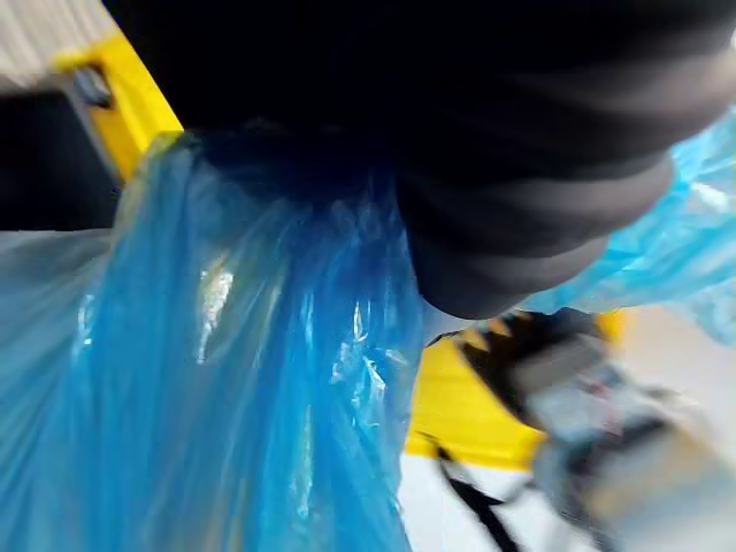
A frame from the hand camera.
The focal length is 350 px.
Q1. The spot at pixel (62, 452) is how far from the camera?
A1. The depth is 3.0 inches.

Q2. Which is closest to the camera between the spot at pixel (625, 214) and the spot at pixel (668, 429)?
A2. The nearer one is the spot at pixel (625, 214).

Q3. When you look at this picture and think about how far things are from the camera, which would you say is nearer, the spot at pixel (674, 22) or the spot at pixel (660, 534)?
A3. Closer: the spot at pixel (674, 22)

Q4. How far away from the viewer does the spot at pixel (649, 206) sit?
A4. Depth: 2.5 inches.

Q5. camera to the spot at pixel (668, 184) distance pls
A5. Maybe 2.5 inches.

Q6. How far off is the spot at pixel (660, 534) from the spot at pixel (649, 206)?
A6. I'd say 7.1 inches.

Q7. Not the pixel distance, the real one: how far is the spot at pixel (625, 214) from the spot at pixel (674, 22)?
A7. About 1.1 inches apart.

